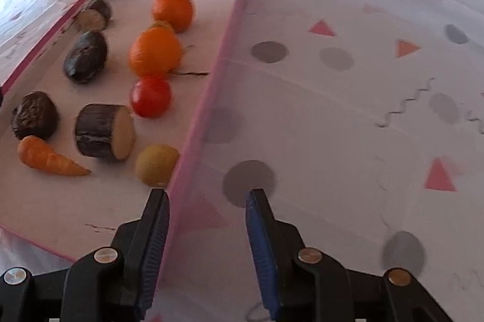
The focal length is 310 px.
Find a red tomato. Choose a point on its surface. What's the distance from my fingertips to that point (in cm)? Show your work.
Where the fingertips would meet: pixel (209, 199), depth ≈ 12.9 cm
Red tomato: pixel (150, 95), depth ≈ 20.1 cm
Forward = object depth - fingertip depth = 20.1 - 12.9 = 7.2 cm
Right of the fingertips ≈ -3.8 cm
Down from the fingertips ≈ -5.0 cm
Total distance = √(forward² + right² + down²) = √(7.2² + (-3.8)² + (-5.0)²) = 9.6 cm
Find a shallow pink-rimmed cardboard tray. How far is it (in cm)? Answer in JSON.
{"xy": [209, 88], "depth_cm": 18.7}
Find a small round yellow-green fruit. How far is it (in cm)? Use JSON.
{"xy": [156, 163], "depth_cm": 16.2}
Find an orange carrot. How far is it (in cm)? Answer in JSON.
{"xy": [49, 157], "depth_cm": 18.6}
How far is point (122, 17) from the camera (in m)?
0.319
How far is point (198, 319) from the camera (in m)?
0.128
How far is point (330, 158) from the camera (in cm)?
17.9
